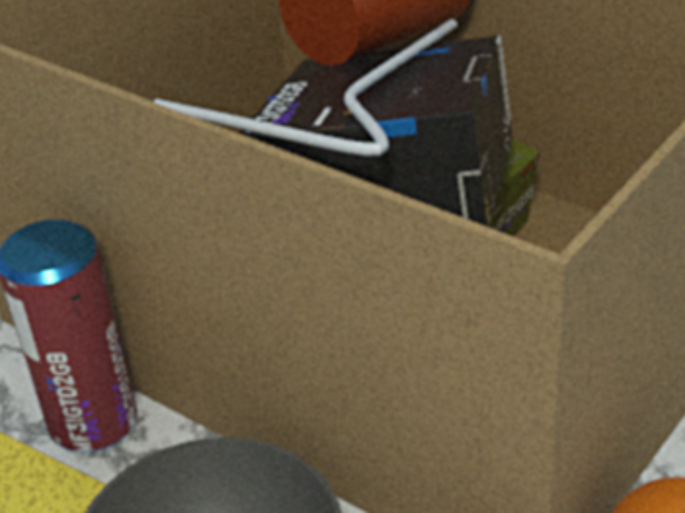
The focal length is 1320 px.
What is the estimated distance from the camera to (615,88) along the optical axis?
82.6cm

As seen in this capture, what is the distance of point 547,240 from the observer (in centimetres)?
87.0

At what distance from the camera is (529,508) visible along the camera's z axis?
0.612m

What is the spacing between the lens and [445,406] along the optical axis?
609 mm

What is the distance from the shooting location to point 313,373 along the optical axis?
66.1 centimetres

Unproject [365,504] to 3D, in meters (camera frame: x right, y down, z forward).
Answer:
(0.013, 0.132, 0.700)

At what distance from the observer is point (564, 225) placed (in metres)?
0.882

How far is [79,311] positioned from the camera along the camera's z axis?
0.687m

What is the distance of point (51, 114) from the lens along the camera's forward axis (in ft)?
2.218

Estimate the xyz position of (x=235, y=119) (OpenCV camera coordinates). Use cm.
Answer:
(-5.3, -6.7, 65.4)

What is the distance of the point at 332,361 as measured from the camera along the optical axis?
64.5 cm
